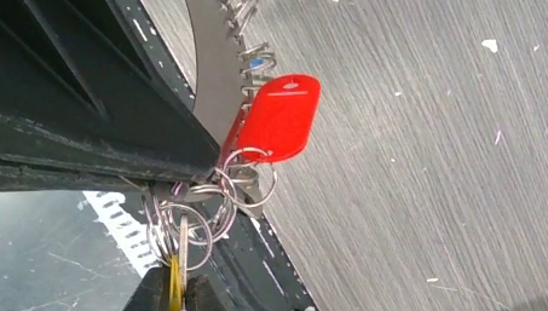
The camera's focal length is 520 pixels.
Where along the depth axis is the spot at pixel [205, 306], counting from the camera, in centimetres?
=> 10.3 centimetres, roughly.
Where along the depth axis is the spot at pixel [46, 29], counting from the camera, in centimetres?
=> 11.2 centimetres, roughly.
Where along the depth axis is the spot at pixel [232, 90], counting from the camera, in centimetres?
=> 18.1 centimetres, roughly.
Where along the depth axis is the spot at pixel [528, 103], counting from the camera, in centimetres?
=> 38.9 centimetres, roughly.
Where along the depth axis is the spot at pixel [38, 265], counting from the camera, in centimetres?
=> 45.7 centimetres, roughly.
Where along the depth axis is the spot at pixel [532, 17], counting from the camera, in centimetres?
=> 36.9 centimetres, roughly.
